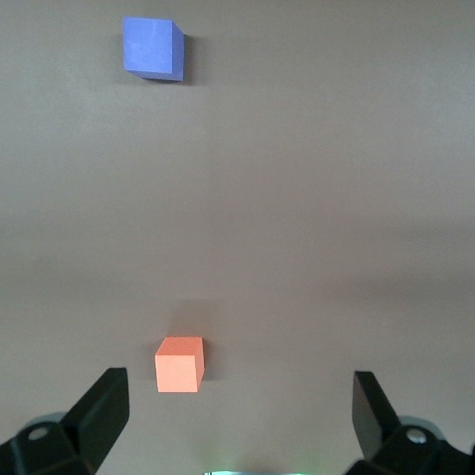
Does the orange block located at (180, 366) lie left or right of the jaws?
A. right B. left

B.

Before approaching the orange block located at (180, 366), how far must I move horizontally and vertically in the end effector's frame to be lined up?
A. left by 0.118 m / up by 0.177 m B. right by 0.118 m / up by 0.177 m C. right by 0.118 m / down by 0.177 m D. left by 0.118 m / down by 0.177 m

D.

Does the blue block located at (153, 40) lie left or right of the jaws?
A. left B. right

A.

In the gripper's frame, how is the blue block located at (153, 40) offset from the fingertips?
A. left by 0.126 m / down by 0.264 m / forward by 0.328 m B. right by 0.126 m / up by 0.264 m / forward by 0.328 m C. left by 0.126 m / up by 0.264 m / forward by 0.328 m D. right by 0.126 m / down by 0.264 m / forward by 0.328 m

C.

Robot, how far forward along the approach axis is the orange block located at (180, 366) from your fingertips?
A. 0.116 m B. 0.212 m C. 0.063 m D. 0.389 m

D.

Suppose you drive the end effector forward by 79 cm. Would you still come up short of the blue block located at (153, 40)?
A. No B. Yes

A.

